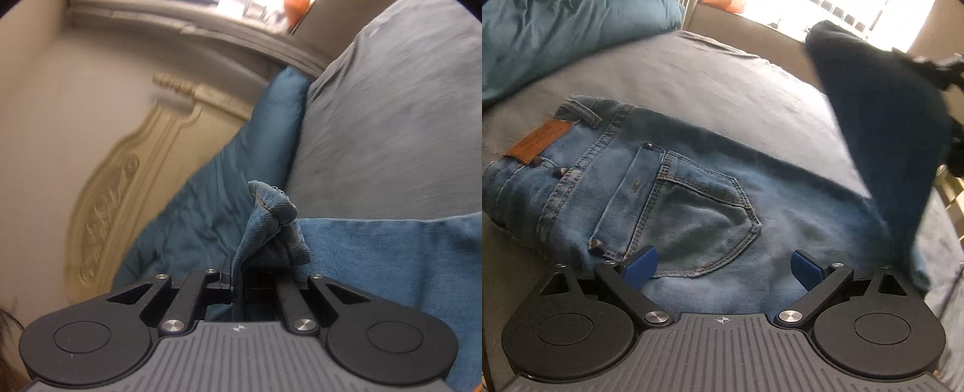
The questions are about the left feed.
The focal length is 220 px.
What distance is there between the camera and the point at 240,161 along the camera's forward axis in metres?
0.697

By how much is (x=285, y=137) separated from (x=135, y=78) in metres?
1.114

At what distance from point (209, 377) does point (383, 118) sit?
403 mm

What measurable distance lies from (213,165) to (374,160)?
25.58 inches

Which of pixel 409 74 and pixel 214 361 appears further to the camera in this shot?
pixel 409 74

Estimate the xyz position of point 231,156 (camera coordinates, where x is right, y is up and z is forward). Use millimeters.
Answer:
(-32, 182, 798)

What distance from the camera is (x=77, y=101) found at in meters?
1.043

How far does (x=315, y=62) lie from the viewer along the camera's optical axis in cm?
112.8

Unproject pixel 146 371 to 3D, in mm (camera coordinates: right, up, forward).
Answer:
(-22, -39, 39)

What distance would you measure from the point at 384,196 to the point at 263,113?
1.973 feet

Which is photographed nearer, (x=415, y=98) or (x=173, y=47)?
(x=415, y=98)

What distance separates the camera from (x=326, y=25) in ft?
3.093

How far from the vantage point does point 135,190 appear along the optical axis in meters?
1.069

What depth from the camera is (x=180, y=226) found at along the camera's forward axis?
0.737 meters

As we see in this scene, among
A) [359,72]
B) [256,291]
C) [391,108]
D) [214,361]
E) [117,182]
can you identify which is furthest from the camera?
[117,182]

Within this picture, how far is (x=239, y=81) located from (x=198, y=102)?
1.074 ft

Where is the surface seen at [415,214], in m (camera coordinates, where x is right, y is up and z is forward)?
(0.195, -0.008, 0.194)

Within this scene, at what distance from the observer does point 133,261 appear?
2.760ft

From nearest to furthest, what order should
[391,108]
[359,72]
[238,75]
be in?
[391,108] < [359,72] < [238,75]

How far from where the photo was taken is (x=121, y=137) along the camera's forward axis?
108.7cm

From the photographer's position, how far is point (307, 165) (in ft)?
1.772

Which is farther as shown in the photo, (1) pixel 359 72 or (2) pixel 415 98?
(1) pixel 359 72

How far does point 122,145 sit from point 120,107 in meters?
0.273
